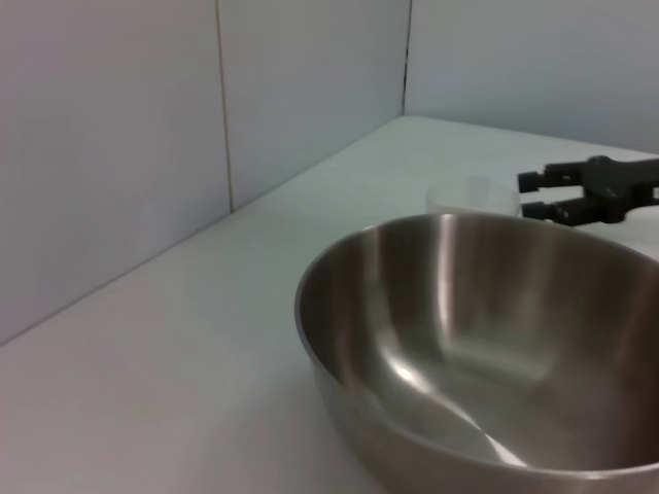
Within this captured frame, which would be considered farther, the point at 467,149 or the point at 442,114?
the point at 442,114

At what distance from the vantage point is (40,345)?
17.51 inches

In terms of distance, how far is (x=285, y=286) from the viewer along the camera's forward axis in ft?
1.67

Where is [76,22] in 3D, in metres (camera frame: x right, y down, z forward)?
(-0.165, -0.153, 0.426)

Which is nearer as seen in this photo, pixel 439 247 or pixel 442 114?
pixel 439 247

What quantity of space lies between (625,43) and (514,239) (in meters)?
0.50

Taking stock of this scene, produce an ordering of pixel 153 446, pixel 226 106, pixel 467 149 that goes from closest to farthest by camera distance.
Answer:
1. pixel 153 446
2. pixel 226 106
3. pixel 467 149

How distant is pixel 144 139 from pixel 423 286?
0.827 ft

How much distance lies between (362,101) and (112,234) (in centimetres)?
41.5

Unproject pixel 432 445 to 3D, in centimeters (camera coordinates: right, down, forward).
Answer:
(4.2, 7.4, 24.0)

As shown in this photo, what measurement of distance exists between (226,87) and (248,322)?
0.752 feet

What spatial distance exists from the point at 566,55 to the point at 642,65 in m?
0.09

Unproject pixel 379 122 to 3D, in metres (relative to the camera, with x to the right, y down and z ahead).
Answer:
(0.078, -0.175, 0.864)

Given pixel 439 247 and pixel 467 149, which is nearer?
pixel 439 247

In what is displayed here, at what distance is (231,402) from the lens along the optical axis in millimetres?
392

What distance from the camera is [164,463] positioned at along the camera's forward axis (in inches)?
13.82

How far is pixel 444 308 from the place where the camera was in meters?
0.43

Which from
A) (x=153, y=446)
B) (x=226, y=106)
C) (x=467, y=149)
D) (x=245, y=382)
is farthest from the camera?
(x=467, y=149)

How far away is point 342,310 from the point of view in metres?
0.38

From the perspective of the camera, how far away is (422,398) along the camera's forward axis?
1.283 feet

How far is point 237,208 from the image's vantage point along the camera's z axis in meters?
0.64

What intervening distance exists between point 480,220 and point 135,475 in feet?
0.86

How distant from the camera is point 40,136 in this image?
42.5 cm
